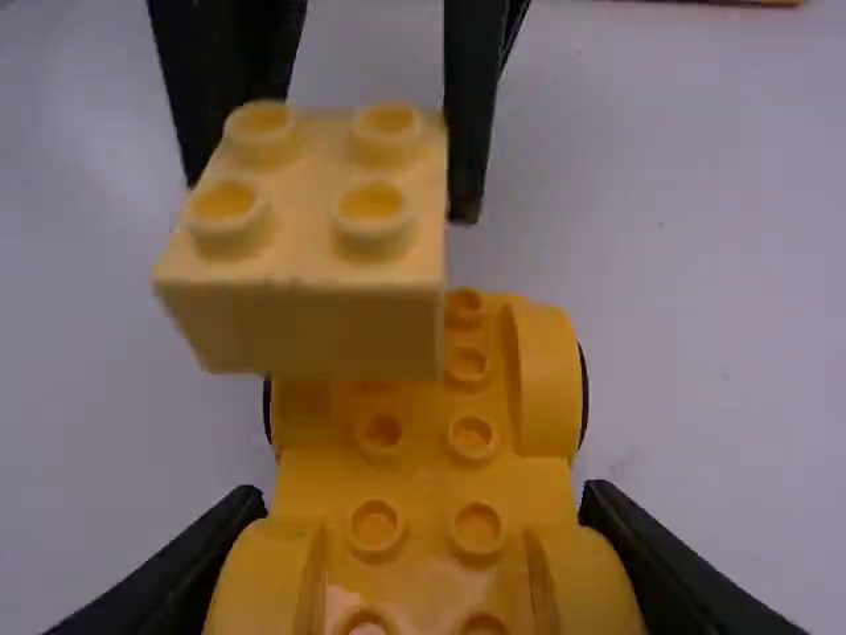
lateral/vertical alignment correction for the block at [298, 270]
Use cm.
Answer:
Jog 1.4 cm left and 5.3 cm up.
